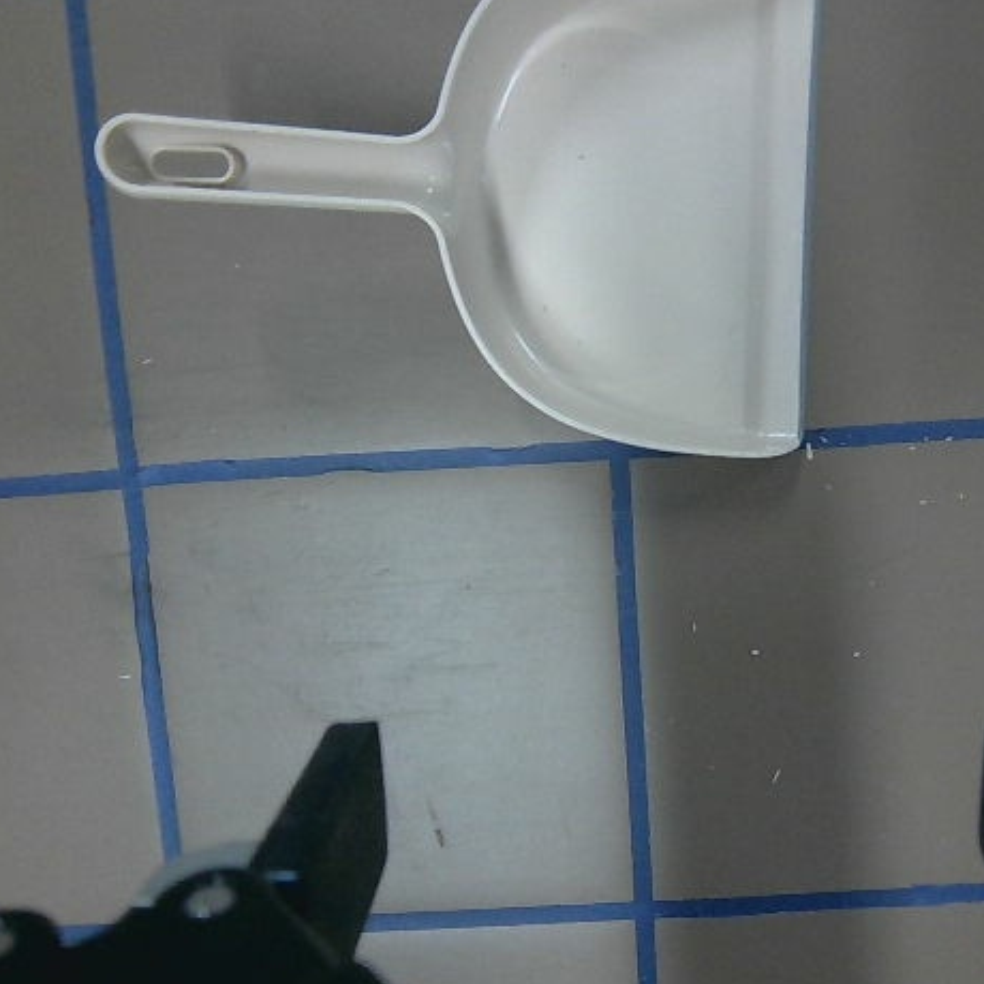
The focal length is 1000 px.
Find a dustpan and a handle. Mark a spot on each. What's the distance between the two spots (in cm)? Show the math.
Dustpan: pixel (606, 174), depth ~ 46.9 cm
Handle: pixel (150, 157), depth ~ 39.1 cm
Difference across the image ~ 17.9 cm
Depth difference = 46.9 - 39.1 = 7.8 cm
Straight-line distance = sqrt(difference across the image**2 + depth difference**2) = sqrt(17.9**2 + 7.8**2) = 19.5 cm
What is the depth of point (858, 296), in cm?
47.5
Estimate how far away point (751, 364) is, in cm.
47.9
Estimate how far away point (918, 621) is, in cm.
49.5
